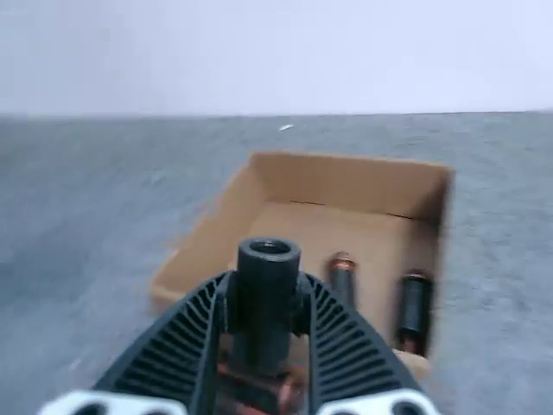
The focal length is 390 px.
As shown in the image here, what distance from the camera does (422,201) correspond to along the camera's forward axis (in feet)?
0.941

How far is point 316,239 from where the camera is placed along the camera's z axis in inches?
11.93

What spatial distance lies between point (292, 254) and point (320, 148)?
30.4 cm

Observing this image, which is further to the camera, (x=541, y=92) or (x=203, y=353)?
(x=541, y=92)

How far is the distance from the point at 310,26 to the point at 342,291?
0.295 meters

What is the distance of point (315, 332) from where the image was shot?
98 mm

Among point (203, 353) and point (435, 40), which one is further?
point (435, 40)

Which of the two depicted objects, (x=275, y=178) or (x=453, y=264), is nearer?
(x=453, y=264)

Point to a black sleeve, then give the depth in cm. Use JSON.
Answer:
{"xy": [267, 290], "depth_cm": 11.7}

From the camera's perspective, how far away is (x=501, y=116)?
1.307 ft

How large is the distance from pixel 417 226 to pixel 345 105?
209mm

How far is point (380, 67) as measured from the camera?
1.360 feet

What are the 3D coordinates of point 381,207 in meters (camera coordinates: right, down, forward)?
(0.074, 0.000, 0.306)

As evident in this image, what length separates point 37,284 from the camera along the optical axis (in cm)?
31.5

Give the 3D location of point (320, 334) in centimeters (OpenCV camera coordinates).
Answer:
(0.8, 3.2, 9.8)

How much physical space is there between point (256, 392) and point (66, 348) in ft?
0.459

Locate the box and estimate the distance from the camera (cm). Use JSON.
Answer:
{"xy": [346, 186], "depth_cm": 30.6}

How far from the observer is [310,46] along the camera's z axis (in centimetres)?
42.2

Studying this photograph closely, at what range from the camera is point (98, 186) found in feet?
1.399
